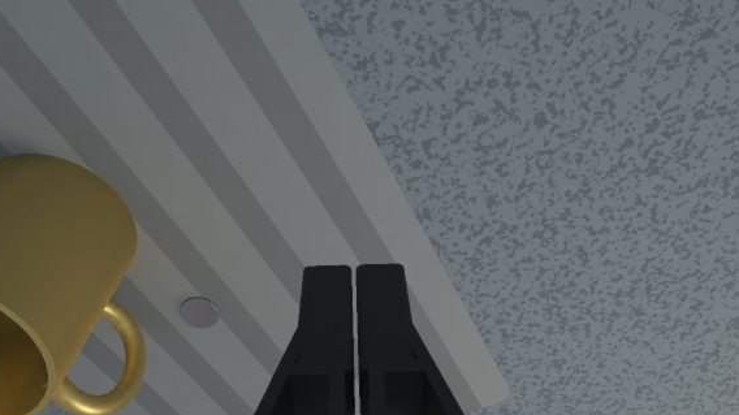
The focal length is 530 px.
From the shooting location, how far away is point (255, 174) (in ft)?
0.835

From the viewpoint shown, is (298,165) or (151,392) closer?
(298,165)

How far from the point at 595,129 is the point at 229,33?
0.170m

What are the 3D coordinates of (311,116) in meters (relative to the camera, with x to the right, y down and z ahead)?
(-0.026, -0.042, 0.240)

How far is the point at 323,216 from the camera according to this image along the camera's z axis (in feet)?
0.880

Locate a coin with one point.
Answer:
(199, 312)

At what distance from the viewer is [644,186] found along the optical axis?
0.266 m

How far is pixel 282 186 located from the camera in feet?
0.848

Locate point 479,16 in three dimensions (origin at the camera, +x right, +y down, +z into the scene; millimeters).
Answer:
(46, -80, 220)

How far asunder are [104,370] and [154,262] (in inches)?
3.71

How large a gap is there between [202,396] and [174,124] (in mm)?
186

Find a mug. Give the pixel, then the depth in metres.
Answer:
[42,277], 0.197 metres

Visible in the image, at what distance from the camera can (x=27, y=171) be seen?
0.758ft

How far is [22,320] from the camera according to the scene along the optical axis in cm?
18.2

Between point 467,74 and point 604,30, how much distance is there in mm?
59

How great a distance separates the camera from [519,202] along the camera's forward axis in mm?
268

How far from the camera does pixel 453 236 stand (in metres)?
0.278
